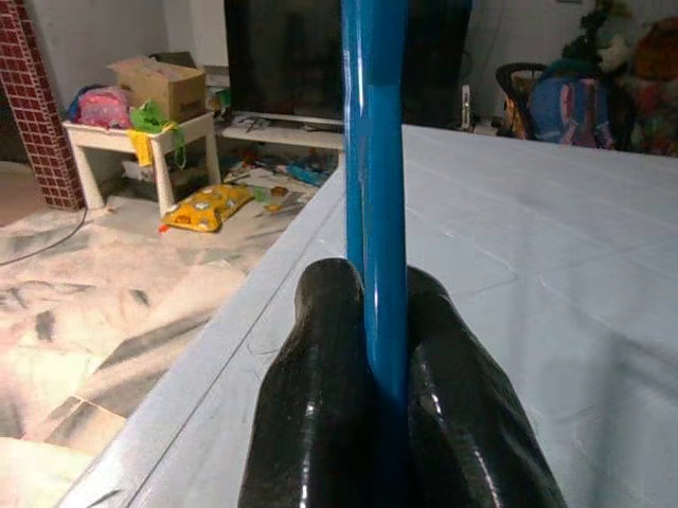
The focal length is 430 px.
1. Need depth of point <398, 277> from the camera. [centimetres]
6.7 cm.
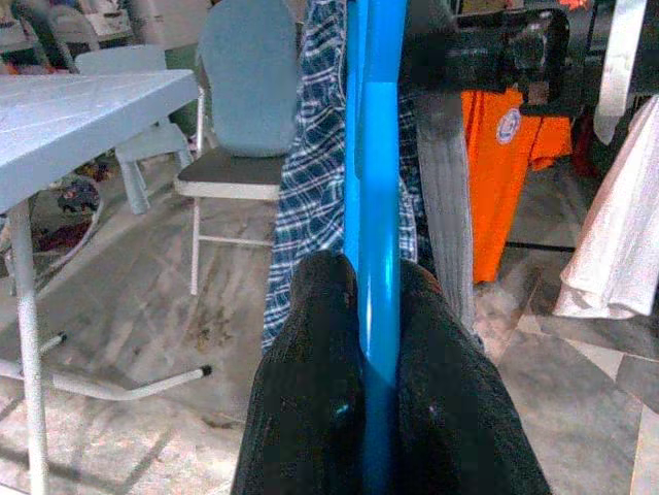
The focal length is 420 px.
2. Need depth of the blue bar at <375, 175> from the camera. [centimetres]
7.9 cm.
